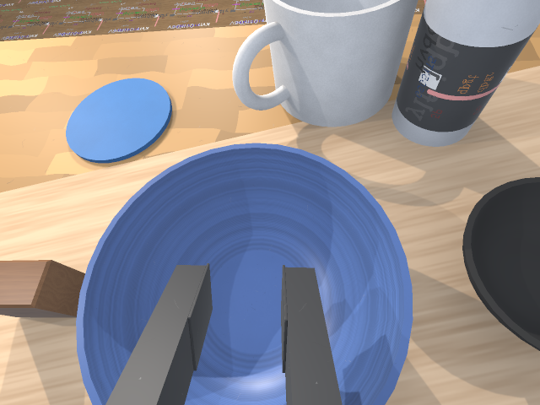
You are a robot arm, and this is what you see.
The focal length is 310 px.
Input: Find the distance between the coaster at x=119, y=121 and the camera.
Output: About 0.253 m
Input: Does the camera see point x=338, y=137 from a shorter distance than the mug at x=327, y=57?
Output: Nope
Input: What's the camera depth reading for point x=73, y=1?
Output: About 1.926 m
